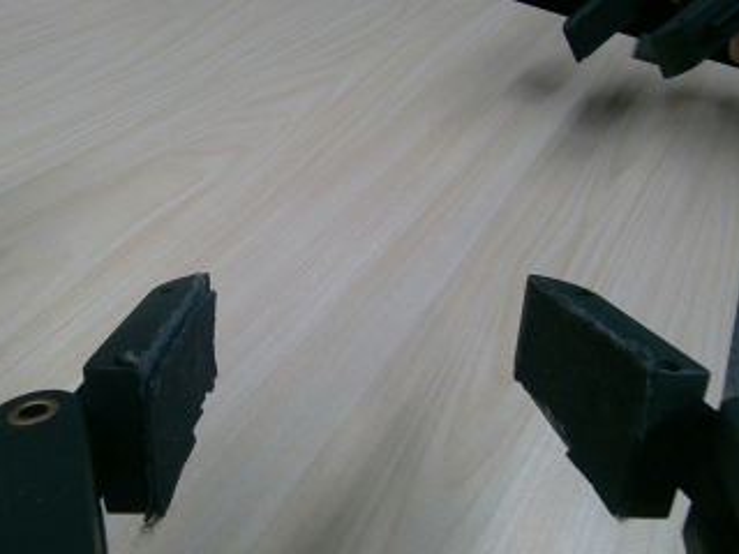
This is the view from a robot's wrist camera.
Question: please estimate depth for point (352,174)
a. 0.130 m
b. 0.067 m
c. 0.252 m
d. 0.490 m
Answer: c.

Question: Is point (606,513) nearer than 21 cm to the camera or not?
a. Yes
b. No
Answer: a.

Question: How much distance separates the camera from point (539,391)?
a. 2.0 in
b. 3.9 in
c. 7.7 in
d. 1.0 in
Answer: b.

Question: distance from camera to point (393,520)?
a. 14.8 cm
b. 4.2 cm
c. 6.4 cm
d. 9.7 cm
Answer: a.

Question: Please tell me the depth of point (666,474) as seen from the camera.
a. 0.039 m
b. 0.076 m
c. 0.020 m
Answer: b.

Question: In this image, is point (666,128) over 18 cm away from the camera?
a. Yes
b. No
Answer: a.

